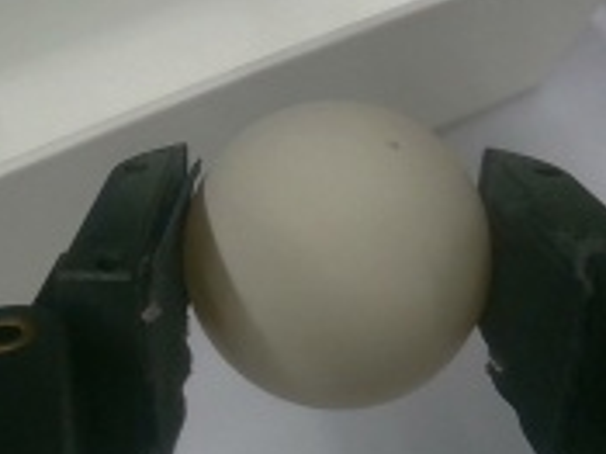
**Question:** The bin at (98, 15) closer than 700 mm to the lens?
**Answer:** Yes.

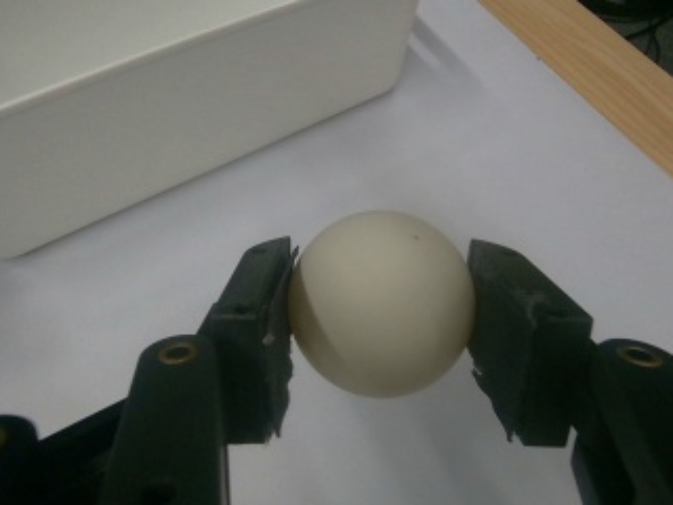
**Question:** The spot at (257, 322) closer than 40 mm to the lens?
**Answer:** No.

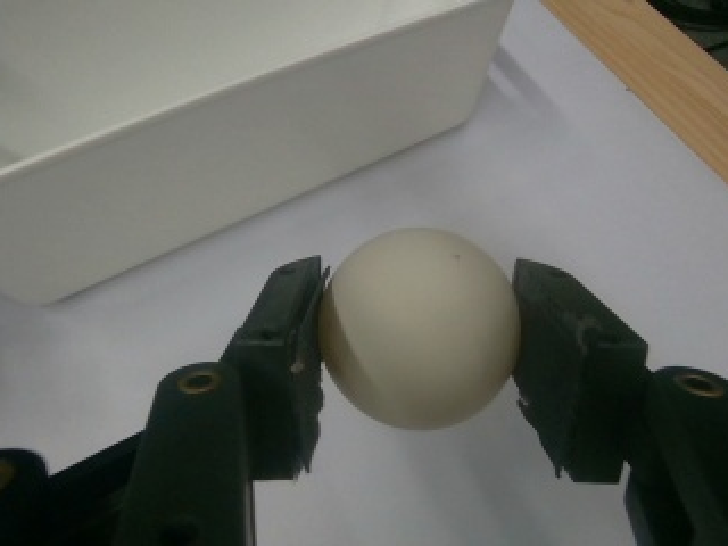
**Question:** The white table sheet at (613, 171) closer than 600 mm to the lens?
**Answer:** Yes.

